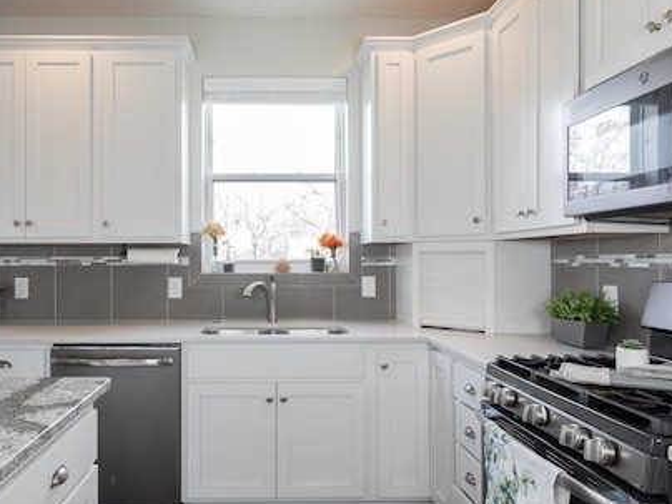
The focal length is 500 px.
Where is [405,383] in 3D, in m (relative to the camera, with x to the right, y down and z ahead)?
(0.32, 0.64, 2.49)

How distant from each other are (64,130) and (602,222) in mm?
2569

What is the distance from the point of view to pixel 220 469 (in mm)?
2363

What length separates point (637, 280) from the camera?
213 cm

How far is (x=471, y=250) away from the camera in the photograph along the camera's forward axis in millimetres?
2682

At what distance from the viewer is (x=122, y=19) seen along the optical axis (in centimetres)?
292

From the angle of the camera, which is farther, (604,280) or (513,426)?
(604,280)

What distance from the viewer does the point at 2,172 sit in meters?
2.53

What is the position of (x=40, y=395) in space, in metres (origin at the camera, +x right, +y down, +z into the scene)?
(-0.75, 0.36, 1.18)

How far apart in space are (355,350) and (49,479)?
1.62 metres

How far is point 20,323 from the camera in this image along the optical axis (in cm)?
279

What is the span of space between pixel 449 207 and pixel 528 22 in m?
0.89

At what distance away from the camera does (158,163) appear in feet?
8.60

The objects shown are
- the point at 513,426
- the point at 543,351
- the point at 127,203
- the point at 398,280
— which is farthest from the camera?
the point at 398,280

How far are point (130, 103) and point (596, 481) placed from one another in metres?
2.57

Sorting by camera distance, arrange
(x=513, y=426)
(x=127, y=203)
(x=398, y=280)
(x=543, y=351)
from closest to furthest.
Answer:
1. (x=513, y=426)
2. (x=543, y=351)
3. (x=127, y=203)
4. (x=398, y=280)

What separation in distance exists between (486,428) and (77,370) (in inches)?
71.3

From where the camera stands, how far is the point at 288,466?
94.7 inches

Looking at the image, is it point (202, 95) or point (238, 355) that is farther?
point (202, 95)

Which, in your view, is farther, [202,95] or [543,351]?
[202,95]

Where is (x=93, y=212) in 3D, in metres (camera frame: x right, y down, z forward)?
(-1.32, -0.22, 2.59)

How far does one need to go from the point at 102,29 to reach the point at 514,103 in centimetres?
239

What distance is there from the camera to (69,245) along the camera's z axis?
2.83m
